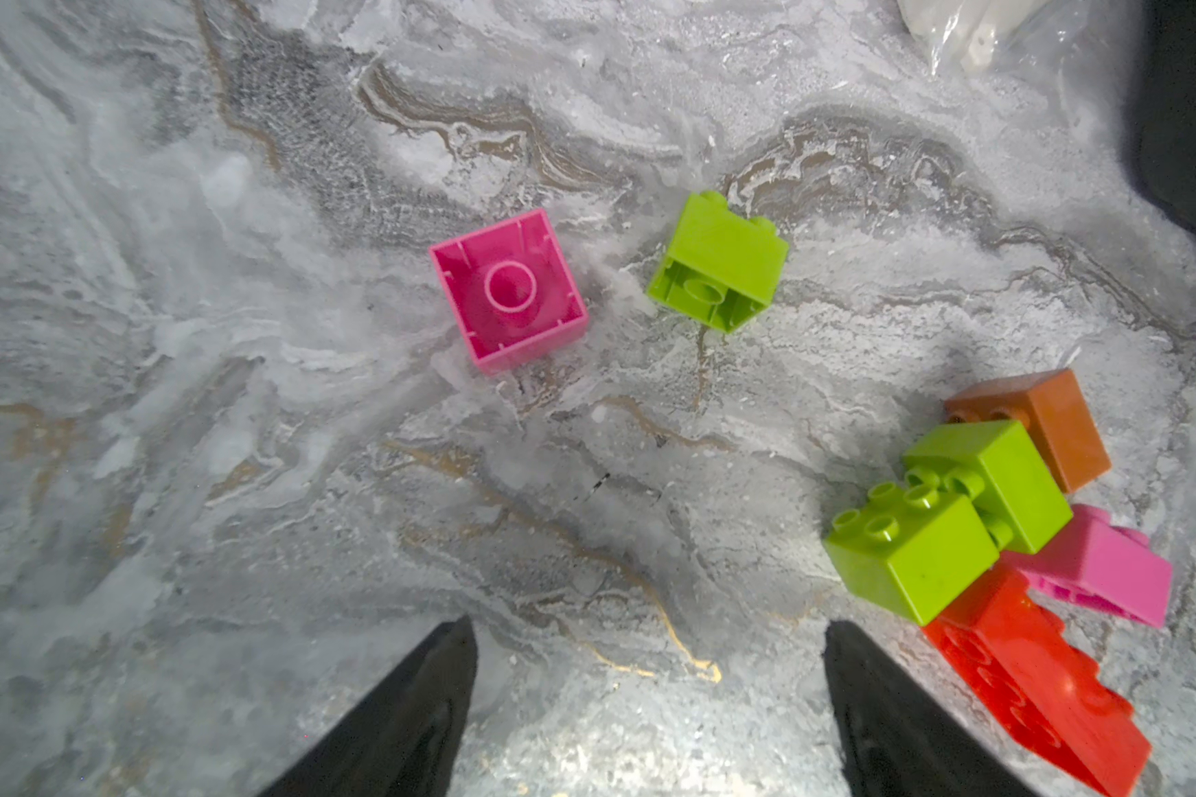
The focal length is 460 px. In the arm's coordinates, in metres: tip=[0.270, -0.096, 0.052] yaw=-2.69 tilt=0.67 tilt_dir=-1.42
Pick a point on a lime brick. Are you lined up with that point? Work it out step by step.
Lime brick: at (982, 461)
Where the gripper would land if lowered straight down: (616, 595)
Error right in the image ≈ 0.101 m
Error up in the image ≈ 0.036 m
Image right, in the arm's axes = (cos(yaw), sin(yaw)) = (cos(-2.69), sin(-2.69)) = (-0.900, -0.436)
Image up, in the arm's axes = (-sin(yaw), cos(yaw)) = (0.436, -0.900)
Move = error right × image right + error up × image up = 0.101 × (-0.900, -0.436) + 0.036 × (0.436, -0.900) = (-0.075, -0.076) m
Goal = tip + move = (0.270, -0.096) + (-0.075, -0.076) = (0.195, -0.172) m
Length of the move = √((-0.075)² + (-0.076)²) = 0.107 m
Lined up (within 0.02 m)? 0.107 ≥ 0.02, so no
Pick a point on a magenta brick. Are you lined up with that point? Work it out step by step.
Magenta brick: at (1096, 568)
Where the gripper would land if lowered straight down: (616, 595)
Error right in the image ≈ 0.139 m
Error up in the image ≈ 0.006 m
Image right, in the arm's axes = (cos(yaw), sin(yaw)) = (cos(-2.69), sin(-2.69)) = (-0.900, -0.436)
Image up, in the arm's axes = (-sin(yaw), cos(yaw)) = (0.436, -0.900)
Move = error right × image right + error up × image up = 0.139 × (-0.900, -0.436) + 0.006 × (0.436, -0.900) = (-0.122, -0.066) m
Goal = tip + move = (0.270, -0.096) + (-0.122, -0.066) = (0.148, -0.162) m
Length of the move = √((-0.122)² + (-0.066)²) = 0.139 m
Lined up (within 0.02 m)? 0.139 ≥ 0.02, so no
